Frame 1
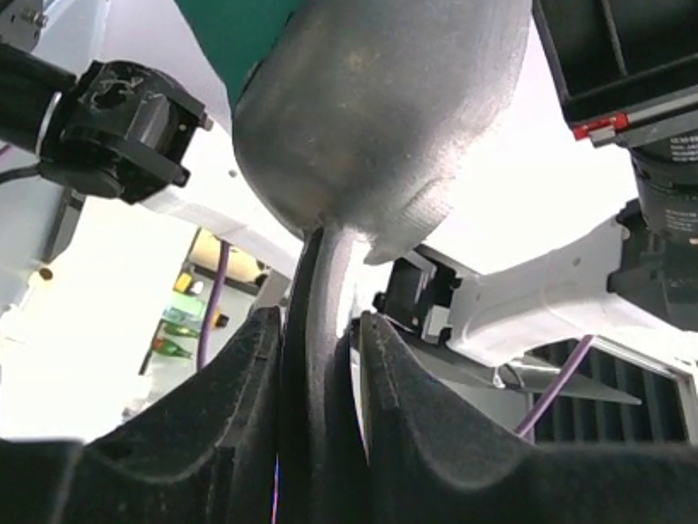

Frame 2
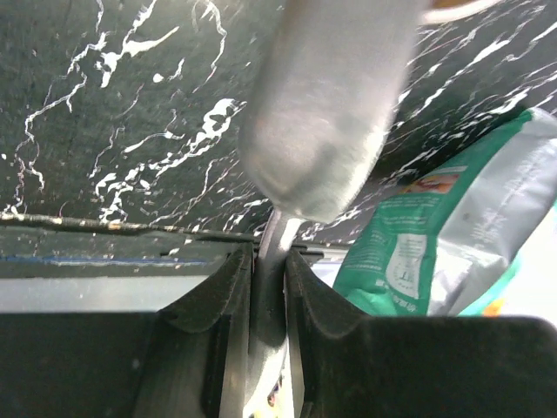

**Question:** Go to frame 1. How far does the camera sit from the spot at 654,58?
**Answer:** 24.5 cm

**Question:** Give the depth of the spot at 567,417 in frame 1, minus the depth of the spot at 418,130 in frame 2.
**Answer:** 319.4 cm

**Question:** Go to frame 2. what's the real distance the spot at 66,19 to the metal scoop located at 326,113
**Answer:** 16.5 cm

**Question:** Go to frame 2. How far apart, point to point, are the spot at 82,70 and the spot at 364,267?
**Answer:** 31.8 cm

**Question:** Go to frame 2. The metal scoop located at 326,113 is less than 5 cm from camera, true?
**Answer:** no

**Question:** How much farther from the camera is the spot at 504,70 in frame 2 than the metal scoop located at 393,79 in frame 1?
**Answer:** 22.0 cm

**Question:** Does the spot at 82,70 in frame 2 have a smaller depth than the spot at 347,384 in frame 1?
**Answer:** no

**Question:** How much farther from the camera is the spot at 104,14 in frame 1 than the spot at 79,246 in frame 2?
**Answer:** 29.7 cm

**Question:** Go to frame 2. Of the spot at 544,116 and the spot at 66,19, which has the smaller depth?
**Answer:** the spot at 66,19

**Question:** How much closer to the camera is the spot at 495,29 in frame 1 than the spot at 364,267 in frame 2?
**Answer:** 25.6 cm

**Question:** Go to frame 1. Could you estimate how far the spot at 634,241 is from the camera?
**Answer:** 40.0 cm

